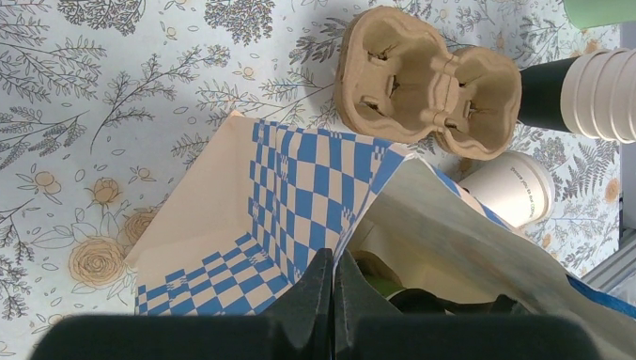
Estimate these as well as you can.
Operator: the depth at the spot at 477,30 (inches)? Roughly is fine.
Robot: 18 in
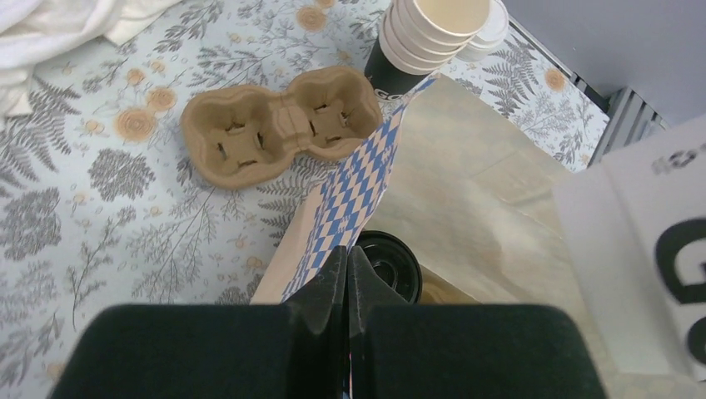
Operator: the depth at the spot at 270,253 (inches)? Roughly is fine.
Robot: 16 in
